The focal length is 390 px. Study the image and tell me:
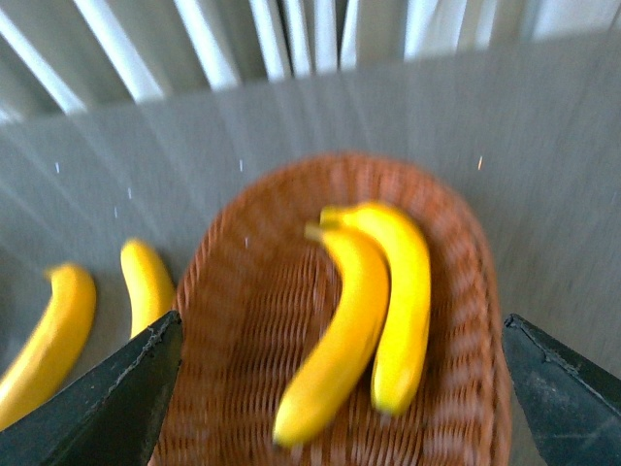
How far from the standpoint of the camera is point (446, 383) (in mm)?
263

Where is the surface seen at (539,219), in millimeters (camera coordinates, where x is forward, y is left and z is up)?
(367, -218, 17)

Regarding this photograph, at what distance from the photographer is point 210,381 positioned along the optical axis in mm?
301

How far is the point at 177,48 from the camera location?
610mm

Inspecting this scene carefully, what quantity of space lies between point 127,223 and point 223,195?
12.1cm

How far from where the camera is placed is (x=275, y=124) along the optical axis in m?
0.532

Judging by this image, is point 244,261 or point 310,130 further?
point 310,130

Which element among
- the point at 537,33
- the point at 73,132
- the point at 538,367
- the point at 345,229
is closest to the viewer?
the point at 538,367

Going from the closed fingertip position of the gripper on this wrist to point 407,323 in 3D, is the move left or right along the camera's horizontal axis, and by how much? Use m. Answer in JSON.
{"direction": "right", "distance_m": 0.060}

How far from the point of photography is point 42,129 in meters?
0.630

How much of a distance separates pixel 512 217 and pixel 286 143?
28.1 centimetres

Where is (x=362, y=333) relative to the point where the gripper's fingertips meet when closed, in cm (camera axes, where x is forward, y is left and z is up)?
(17.0, -2.8, -4.5)

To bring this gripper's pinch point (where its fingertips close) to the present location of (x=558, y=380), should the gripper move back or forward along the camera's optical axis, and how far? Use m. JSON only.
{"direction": "back", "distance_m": 0.021}

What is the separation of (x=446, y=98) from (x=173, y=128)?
387mm

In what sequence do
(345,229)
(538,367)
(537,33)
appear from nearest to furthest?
(538,367), (345,229), (537,33)

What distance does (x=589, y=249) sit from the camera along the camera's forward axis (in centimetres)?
34.0

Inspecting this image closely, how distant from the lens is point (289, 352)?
0.315m

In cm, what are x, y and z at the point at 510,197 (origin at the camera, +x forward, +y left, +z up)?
(38.7, -20.2, 4.0)

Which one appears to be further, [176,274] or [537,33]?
[537,33]

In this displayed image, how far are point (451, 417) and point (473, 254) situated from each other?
115mm

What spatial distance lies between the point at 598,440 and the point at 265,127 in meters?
0.511

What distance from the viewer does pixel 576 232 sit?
352 mm

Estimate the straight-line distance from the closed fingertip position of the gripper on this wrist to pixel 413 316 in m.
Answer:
0.187

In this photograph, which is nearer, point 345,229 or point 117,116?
point 345,229

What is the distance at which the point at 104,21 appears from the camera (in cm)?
53.4

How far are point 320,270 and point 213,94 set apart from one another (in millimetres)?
392

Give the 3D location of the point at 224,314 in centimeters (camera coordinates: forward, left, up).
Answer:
(33.3, 7.4, -6.6)
